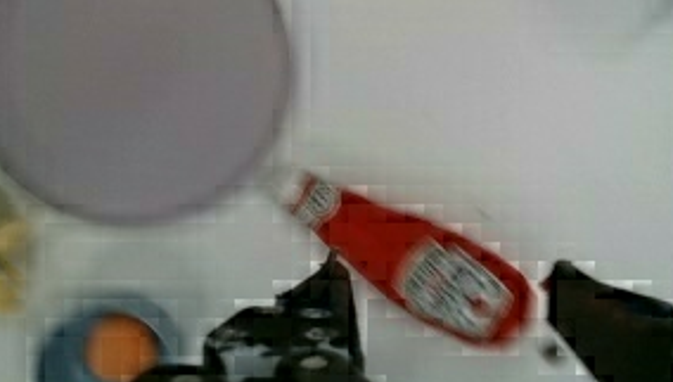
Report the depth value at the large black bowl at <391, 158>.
Large black bowl not found.
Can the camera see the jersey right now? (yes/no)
No.
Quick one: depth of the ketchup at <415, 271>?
506 mm.
